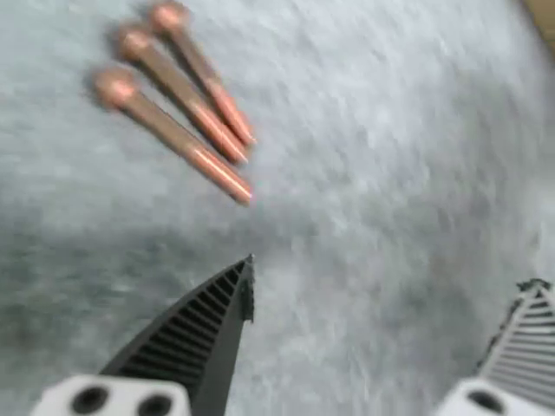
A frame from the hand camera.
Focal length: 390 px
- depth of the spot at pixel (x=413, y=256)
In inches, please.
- Around 7 inches.
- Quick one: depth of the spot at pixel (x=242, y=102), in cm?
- It's 19 centimeters away.
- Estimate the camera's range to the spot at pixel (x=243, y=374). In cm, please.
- Approximately 15 centimeters.
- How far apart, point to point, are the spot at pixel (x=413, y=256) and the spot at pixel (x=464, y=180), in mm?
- Close to 58 millimeters.
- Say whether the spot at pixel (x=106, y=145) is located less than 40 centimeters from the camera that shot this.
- yes
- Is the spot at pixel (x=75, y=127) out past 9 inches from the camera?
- no
